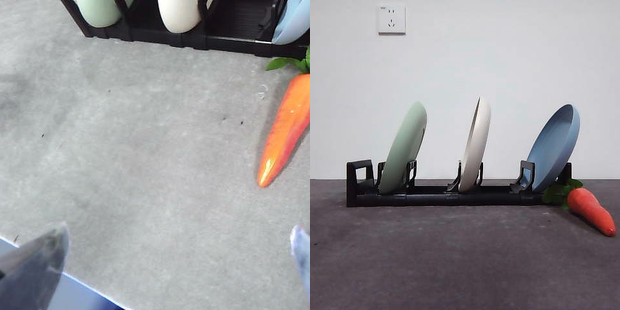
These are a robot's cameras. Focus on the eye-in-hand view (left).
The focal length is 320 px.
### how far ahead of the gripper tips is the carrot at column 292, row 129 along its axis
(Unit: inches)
9.2 in ahead.

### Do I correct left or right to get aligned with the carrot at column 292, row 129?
Going by the photo, right.

